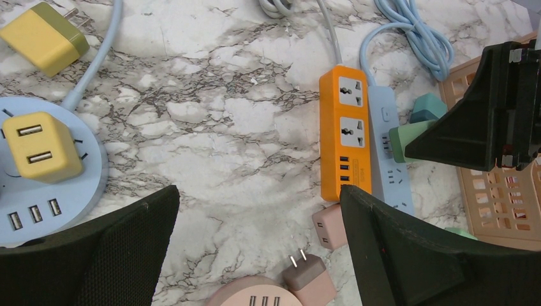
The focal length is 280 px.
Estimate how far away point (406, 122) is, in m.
0.397
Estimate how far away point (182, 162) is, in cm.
27.3
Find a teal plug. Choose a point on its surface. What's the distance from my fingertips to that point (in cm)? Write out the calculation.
Where the fingertips would meet: at (259, 190), depth ≈ 14.9 cm
Teal plug: at (429, 108), depth ≈ 38.2 cm
Forward = object depth - fingertip depth = 38.2 - 14.9 = 23.3 cm
Right of the fingertips ≈ 22.4 cm
Down from the fingertips ≈ -8.6 cm
Total distance = √(forward² + right² + down²) = √(23.3² + 22.4² + (-8.6)²) = 33.4 cm
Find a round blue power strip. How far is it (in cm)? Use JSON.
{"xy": [64, 200], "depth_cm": 20.8}
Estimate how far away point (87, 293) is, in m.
0.074
